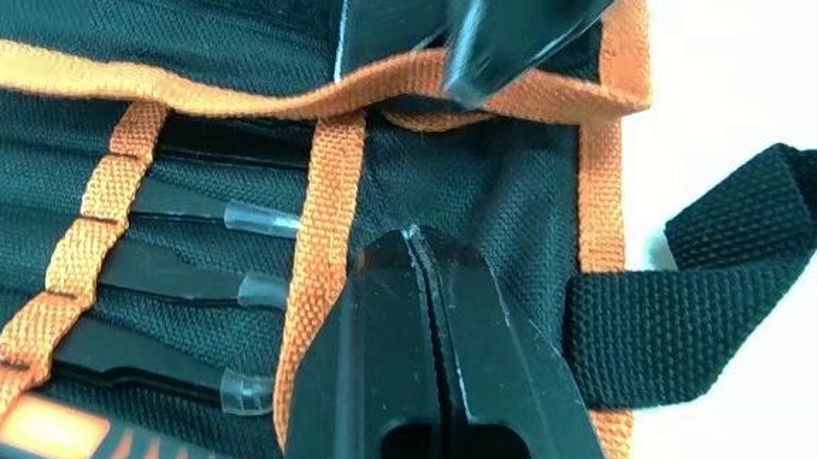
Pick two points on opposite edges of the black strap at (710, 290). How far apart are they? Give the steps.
True size ~ 2.4 cm
Edge pixels: (666, 225), (744, 340)
Size in pixels = sqrt((744 - 666)**2 + (340 - 225)**2) = 139 px
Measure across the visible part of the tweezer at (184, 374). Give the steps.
True size ~ 3.8 cm
Edge pixels: (61, 342), (271, 398)
Size in pixels = sqrt((271 - 61)**2 + (398 - 342)**2) = 217 px
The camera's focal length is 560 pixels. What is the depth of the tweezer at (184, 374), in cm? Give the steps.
Depth = focal length * true size / size in pixels = 560 * 3.8 / 217 = 9.8 cm
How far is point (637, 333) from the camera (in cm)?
8.8
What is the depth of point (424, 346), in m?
0.063
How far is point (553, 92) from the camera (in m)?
0.099
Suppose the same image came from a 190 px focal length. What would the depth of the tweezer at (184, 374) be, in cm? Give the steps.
Depth = focal length * true size / size in pixels = 190 * 3.8 / 217 = 3.3 cm
